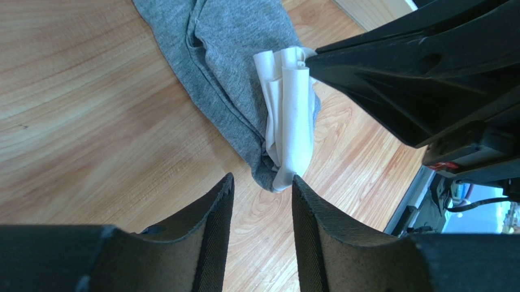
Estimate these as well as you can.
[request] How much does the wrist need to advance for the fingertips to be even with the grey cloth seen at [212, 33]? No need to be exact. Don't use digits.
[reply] Seven centimetres
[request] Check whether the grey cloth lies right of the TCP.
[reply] No
